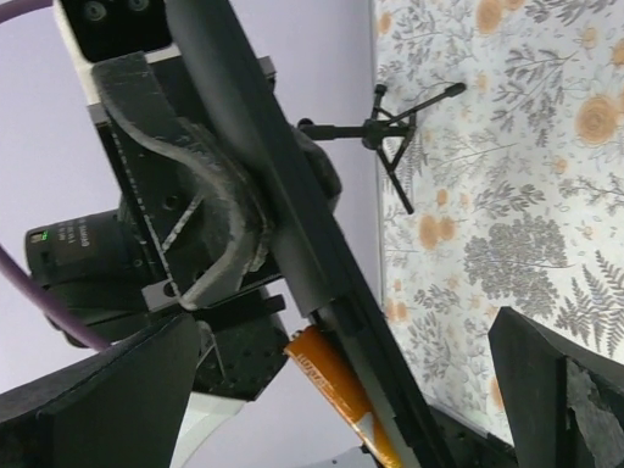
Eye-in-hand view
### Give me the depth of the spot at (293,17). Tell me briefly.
0.824 m, roughly.

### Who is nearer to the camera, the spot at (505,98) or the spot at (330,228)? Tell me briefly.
The spot at (330,228), by the look of it.

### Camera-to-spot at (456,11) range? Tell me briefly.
Maybe 0.589 m.

